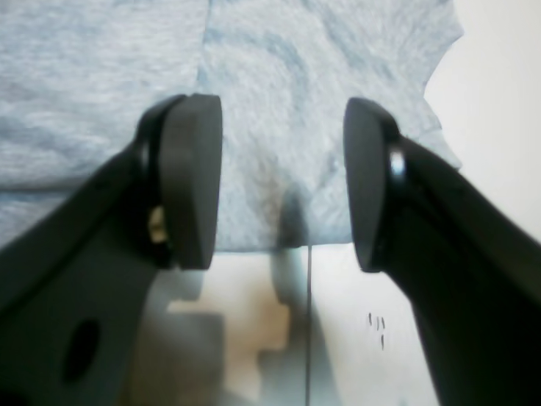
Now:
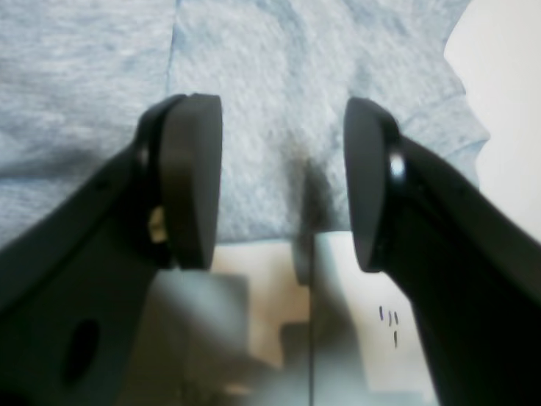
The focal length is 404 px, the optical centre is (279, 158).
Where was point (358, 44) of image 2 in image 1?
[352, 85]
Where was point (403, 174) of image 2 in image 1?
on the gripper
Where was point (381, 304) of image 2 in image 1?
[370, 312]
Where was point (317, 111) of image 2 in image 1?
[316, 141]
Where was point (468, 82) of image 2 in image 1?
[444, 119]
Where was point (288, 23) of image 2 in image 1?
[293, 66]
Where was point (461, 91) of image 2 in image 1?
[438, 126]
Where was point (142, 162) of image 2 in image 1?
on the gripper
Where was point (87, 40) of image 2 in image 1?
[126, 77]
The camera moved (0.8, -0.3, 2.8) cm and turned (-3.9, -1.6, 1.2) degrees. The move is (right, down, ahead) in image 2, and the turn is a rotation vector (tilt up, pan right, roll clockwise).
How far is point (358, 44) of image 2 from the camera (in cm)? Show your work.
Same point in image 1: (352, 85)
Lens distortion: small
With the camera's turn undone = (352, 85) rotated by (3.9, 1.6, -1.2) degrees = (363, 54)
Parallax in y = 54 - 44 = 10 px
Pixels from centre = 54 - 158 = -104 px
Depth = (focal length * move down - pixels from centre * move ahead) / parallax = (404 * (-0.3) - (-104) * 2.8) / 10 = (-121.2 - (-291.2)) / 10 = 170 / 10 = 17.0 cm
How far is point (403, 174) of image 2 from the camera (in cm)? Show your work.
Same point in image 1: it moves with the camera, so can't triangulate
Estimated depth ~ 8.2 cm
